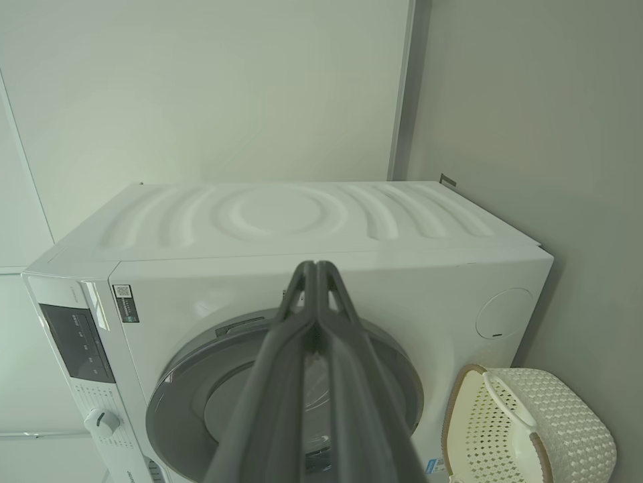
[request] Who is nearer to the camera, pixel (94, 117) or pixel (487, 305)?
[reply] Pixel (487, 305) is the nearer one.
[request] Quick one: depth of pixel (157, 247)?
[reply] It's 17.2 inches away.
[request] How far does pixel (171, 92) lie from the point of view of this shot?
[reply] Roughly 31.9 inches from the viewpoint.
